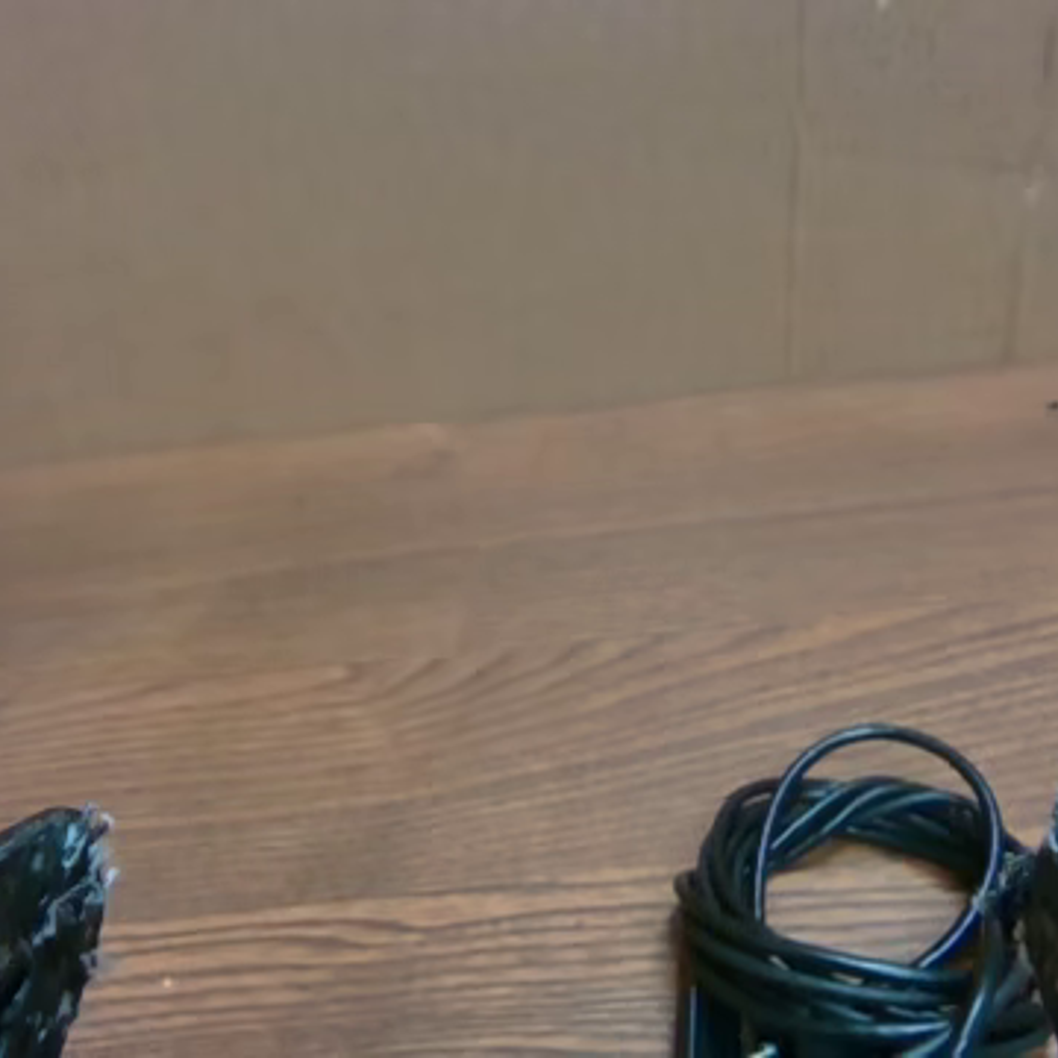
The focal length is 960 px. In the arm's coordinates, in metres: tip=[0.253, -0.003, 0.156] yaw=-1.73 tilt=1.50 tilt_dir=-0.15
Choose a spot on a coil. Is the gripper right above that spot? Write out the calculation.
Coil: pixel (853, 912)
Going straight down, the gripper lands: below the picture
Offset right in the picture ≈ 0.069 m
Offset up in the picture ≈ 0.123 m
Picture right, in the arm's axes = (cos(yaw), sin(yaw)) = (cos(-1.73), sin(-1.73)) = (-0.159, -0.987)
Picture up, in the arm's axes = (-sin(yaw), cos(yaw)) = (0.987, -0.159)
Move = offset right × picture right + offset up × picture up = 0.069 × (-0.159, -0.987) + 0.123 × (0.987, -0.159) = (0.110, -0.088) m
Goal = tip + move = (0.253, -0.003) + (0.110, -0.088) = (0.363, -0.091) m
Distance to move = √(0.110² + (-0.088)²) = 0.141 m
Lined up (within 0.02 m)? 0.141 ≥ 0.02, so no
